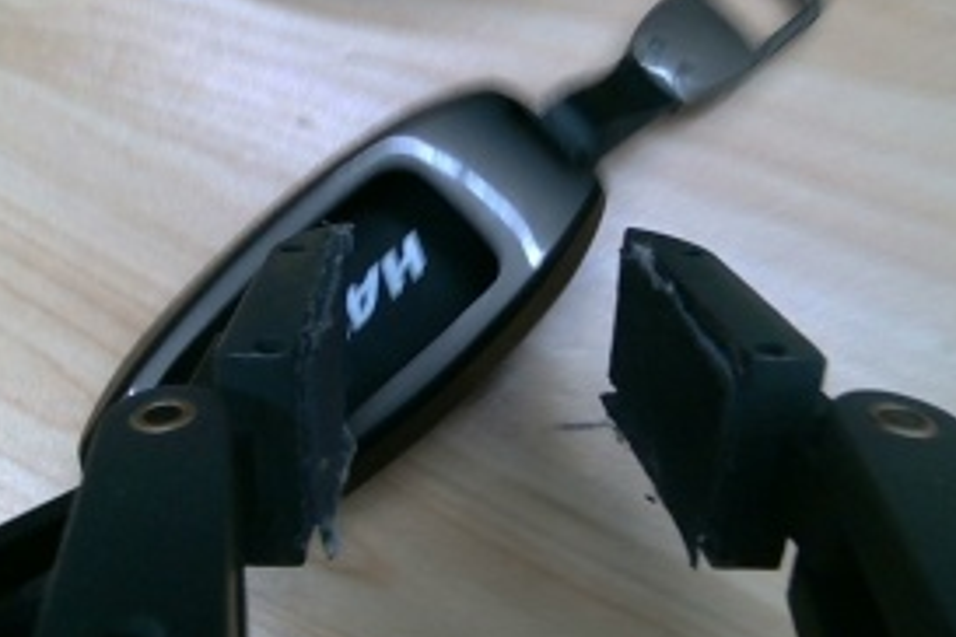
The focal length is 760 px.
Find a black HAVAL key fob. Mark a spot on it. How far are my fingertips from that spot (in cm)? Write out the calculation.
Where the fingertips would meet: at (479, 306), depth ≈ 11.2 cm
Black HAVAL key fob: at (467, 197), depth ≈ 11.8 cm
Ahead = object depth - fingertip depth = 11.8 - 11.2 = 0.6 cm
Right of the fingertips ≈ -0.1 cm
Down from the fingertips ≈ -1.6 cm
Distance = √(ahead² + right² + down²) = √(0.6² + (-0.1)² + (-1.6)²) = 1.7 cm
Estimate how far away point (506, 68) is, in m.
0.142
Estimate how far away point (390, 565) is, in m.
0.115
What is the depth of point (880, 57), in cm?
14.5
